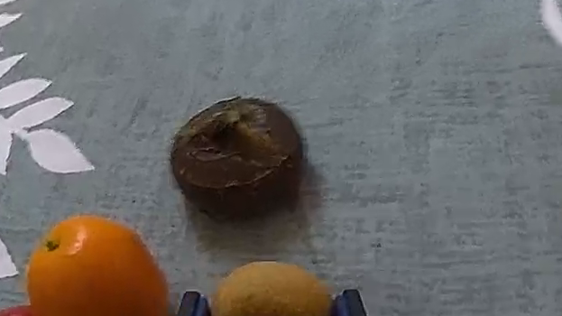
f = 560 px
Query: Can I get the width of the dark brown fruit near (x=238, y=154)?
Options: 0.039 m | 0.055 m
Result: 0.039 m
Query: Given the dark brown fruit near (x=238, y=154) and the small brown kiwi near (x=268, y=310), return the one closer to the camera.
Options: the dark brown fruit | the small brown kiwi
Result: the small brown kiwi
